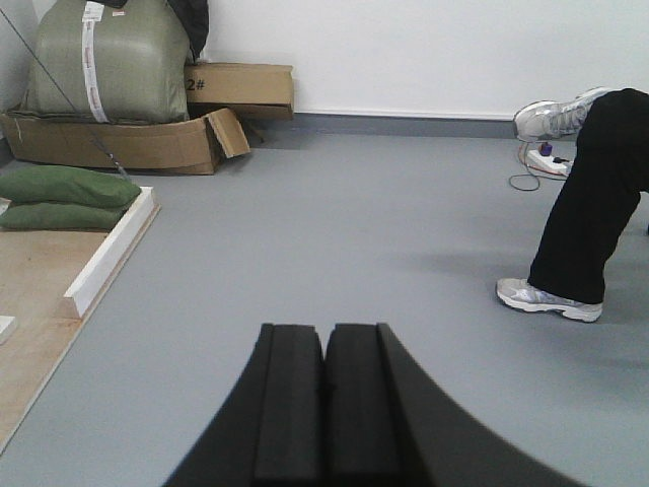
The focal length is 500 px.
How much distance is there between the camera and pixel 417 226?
1911mm

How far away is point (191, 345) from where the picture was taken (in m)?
1.367

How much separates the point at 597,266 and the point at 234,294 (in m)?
1.037

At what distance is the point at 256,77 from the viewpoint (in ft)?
7.620

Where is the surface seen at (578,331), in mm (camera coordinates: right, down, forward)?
(726, 292, 1442)

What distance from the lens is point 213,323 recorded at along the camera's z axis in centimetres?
144.2

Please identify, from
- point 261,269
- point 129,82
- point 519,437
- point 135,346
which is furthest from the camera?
point 129,82

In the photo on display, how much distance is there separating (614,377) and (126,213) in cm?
157.2

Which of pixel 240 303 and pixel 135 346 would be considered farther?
pixel 240 303

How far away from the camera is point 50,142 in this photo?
2.179 m

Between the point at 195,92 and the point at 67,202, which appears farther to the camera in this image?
the point at 195,92

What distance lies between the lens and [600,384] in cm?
128.1

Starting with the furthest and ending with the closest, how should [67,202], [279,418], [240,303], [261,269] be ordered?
[67,202] → [261,269] → [240,303] → [279,418]

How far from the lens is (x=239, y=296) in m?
1.540

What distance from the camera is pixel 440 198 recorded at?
2111mm

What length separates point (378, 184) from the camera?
2211 mm

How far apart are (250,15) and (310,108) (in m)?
0.533

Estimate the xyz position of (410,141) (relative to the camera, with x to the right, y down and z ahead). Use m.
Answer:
(0.456, -0.457, 2.636)

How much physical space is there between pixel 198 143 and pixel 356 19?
0.964 metres

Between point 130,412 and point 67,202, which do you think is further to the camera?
point 67,202

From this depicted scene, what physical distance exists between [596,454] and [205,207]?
151.5 cm

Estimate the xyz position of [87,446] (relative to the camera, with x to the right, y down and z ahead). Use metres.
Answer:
(-0.511, 0.474, 1.103)

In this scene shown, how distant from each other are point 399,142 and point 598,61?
39.73 inches
